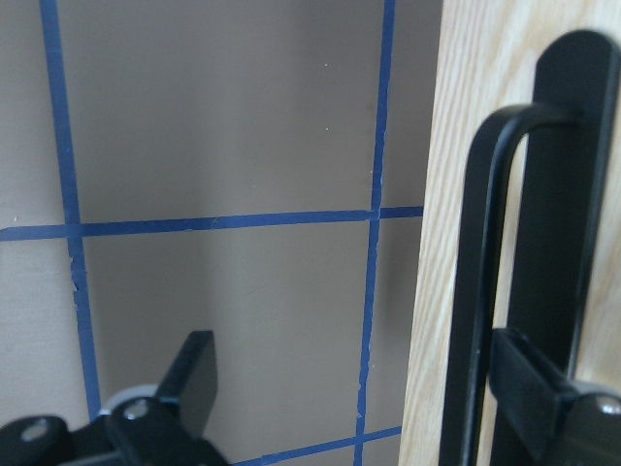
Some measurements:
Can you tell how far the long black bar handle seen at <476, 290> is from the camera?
13.5 cm

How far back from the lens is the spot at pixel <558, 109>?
14.5 cm

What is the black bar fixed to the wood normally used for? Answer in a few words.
Pulling something open or shut

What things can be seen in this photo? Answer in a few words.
Black handle, wooden panel, grey surface with blue lines, gripper fingers

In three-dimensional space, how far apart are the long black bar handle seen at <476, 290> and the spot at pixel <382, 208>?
26.9 cm

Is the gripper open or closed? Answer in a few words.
Open

